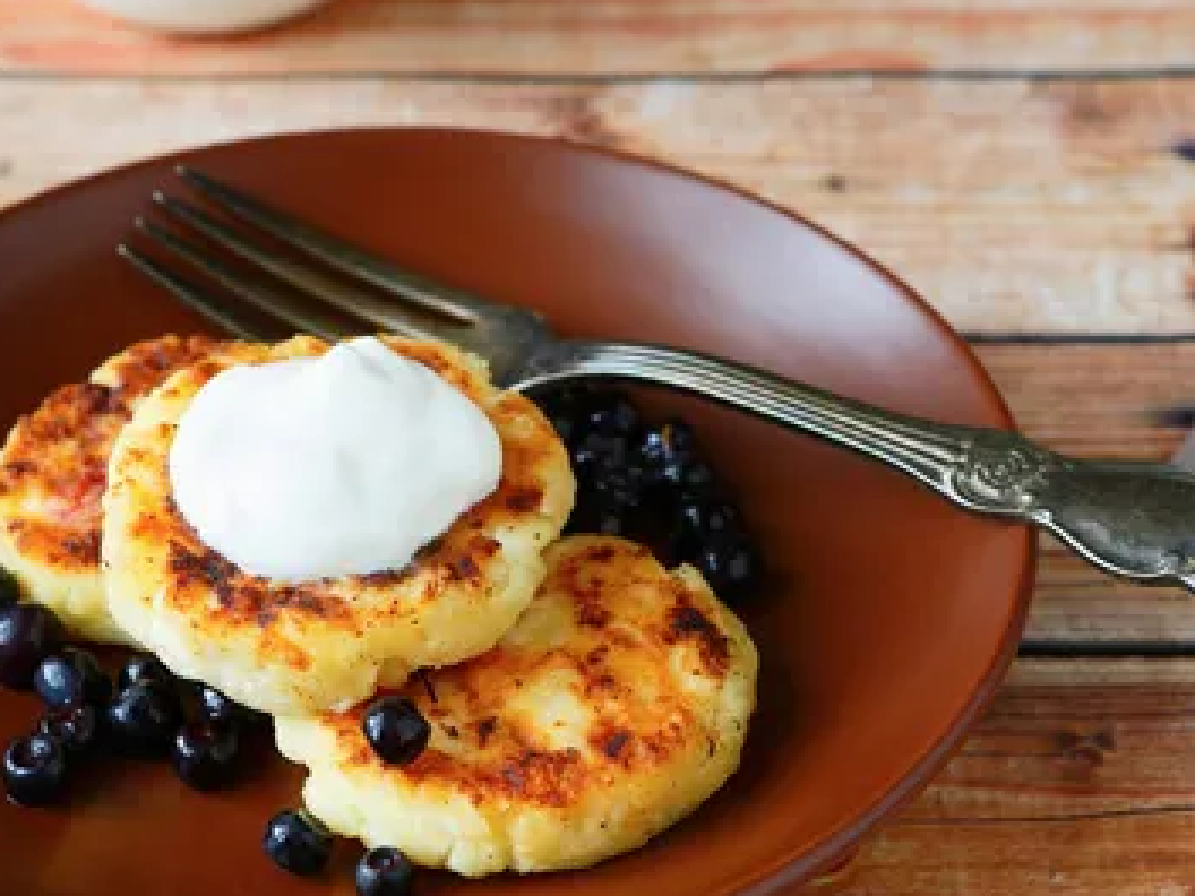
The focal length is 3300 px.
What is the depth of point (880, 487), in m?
0.539
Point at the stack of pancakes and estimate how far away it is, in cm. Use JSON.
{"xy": [446, 629], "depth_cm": 48.5}
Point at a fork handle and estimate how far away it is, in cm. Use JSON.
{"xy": [1009, 476], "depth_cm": 52.0}
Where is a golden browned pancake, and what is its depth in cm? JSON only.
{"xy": [555, 728], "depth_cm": 48.4}
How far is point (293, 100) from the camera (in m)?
0.681
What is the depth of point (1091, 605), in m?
0.563
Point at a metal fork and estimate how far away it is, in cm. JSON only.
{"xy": [517, 341], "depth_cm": 56.4}
